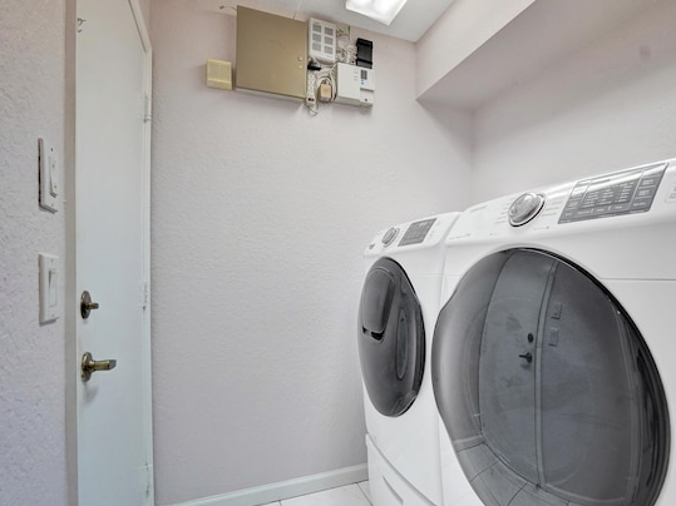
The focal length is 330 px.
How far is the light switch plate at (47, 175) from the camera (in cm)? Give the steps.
Opposite edges: (47, 141), (48, 211)
Real size: about 12.7 cm
Apparent size = sqrt((48 - 47)^2 + (211 - 141)^2) = 70 px
Depth = focal length * real size / apparent size = 330 * 12.7 / 70 = 59.9 cm
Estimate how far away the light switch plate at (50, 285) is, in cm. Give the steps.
Opposite edges: (49, 254), (49, 323)
Real size: about 12.5 cm
Apparent size = 323 - 254 = 69 px
Depth = focal length * real size / apparent size = 330 * 12.5 / 69 = 59.8 cm
